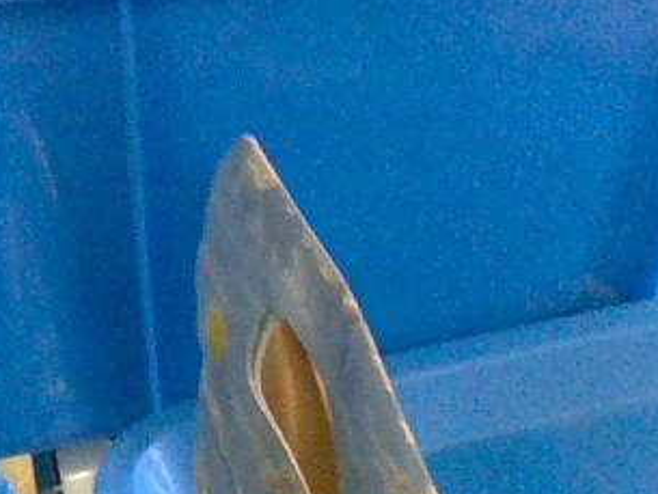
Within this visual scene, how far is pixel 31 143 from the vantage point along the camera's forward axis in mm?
215

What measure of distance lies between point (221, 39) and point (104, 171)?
4.5 cm

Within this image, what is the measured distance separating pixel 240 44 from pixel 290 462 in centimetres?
11.6

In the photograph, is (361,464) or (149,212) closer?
(361,464)

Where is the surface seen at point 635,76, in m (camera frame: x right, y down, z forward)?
(0.090, -0.050, 0.282)

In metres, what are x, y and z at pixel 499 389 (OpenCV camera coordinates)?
(0.060, 0.051, 0.316)

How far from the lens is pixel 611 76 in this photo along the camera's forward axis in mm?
278

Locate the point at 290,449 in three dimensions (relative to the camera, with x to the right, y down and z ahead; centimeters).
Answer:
(-0.6, 3.4, 14.3)

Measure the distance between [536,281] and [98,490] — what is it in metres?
0.17

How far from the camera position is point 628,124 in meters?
0.29

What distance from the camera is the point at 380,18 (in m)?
0.23

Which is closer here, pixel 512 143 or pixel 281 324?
pixel 281 324

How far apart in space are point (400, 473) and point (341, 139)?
154 millimetres

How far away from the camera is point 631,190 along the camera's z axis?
30.8cm

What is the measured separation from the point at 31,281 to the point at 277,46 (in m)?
0.09

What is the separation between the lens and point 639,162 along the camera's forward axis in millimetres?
302

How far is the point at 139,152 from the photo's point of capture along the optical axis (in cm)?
22.6

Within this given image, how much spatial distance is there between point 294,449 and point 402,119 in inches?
5.29

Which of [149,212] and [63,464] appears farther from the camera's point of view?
[63,464]

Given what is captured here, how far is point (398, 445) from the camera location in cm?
10.8

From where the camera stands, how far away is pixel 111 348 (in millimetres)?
261

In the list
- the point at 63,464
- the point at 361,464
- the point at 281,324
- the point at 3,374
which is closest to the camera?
the point at 361,464

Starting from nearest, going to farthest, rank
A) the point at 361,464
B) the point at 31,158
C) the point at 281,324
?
the point at 361,464
the point at 281,324
the point at 31,158
